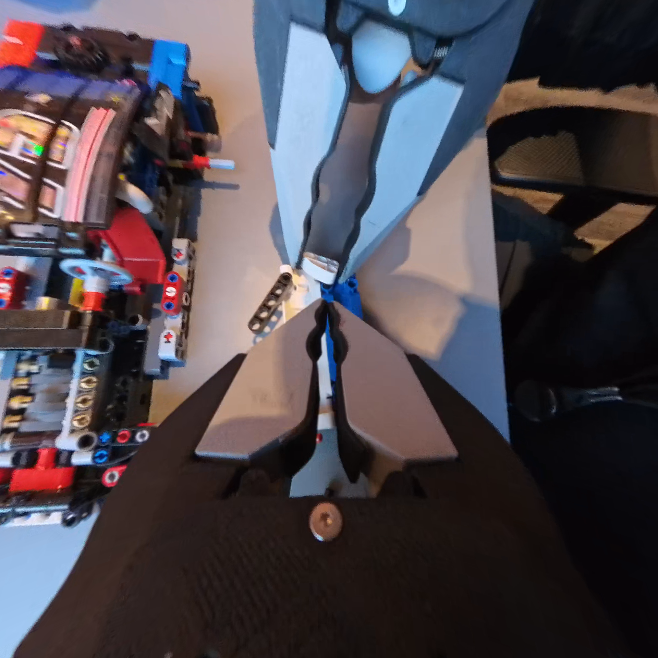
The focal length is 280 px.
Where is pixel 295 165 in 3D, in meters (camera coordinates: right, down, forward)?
(-0.015, -0.075, 0.126)

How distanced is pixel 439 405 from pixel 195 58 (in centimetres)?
29.7

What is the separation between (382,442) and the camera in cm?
6.7

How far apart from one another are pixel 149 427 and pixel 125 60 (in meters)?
0.193

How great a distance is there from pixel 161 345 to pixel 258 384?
92mm

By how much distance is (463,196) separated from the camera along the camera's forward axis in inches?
8.36

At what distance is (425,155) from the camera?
12.0cm

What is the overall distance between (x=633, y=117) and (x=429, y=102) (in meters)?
0.319

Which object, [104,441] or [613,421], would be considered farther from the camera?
[613,421]

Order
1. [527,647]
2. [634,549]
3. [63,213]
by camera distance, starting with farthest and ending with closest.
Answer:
[634,549] → [63,213] → [527,647]

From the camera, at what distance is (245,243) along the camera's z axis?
0.183 metres

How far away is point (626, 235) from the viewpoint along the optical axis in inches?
7.77

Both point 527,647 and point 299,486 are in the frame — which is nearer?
point 527,647

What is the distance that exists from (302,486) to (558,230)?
38.5 cm

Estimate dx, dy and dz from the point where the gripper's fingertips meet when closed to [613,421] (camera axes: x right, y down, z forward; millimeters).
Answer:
(169, 70, 11)

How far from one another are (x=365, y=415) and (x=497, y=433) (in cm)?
3.3

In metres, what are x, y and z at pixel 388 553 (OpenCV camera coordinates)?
(0.010, 0.037, 0.046)

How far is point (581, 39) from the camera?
0.185 m

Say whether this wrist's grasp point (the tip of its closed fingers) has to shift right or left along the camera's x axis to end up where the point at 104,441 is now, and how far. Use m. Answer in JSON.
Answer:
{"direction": "left", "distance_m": 0.100}

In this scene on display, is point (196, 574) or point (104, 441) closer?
point (196, 574)

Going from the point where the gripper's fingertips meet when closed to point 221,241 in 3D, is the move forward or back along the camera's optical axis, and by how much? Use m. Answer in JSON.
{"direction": "forward", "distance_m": 0.029}

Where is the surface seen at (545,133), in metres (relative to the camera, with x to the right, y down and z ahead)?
(0.199, -0.180, 0.255)

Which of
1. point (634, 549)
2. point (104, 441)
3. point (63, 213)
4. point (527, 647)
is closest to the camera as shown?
point (527, 647)

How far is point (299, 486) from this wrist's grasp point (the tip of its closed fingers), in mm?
105

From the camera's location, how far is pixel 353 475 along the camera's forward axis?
15.1 cm

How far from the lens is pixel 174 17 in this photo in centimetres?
21.8

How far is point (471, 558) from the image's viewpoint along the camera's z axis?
45mm
